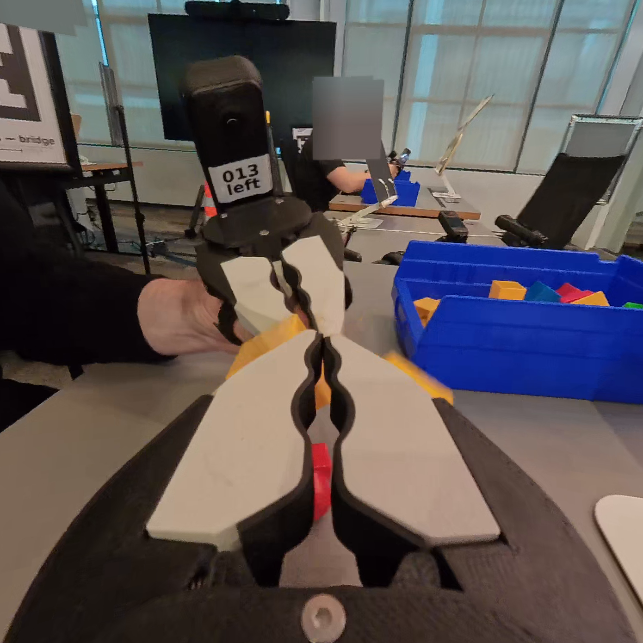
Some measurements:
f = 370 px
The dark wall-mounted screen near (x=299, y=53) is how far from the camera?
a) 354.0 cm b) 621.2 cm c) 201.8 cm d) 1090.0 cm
a

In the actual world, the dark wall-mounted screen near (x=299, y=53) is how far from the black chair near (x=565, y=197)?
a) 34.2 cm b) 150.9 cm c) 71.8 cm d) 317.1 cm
d

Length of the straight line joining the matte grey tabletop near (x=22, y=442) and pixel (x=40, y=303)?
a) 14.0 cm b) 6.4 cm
a

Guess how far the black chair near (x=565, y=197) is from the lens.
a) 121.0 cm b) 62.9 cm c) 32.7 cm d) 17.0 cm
a

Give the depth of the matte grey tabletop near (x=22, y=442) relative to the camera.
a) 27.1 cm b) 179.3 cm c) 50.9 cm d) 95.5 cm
a

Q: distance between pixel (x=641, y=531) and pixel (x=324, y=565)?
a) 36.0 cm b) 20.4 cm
b

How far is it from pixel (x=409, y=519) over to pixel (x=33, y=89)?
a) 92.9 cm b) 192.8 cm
a

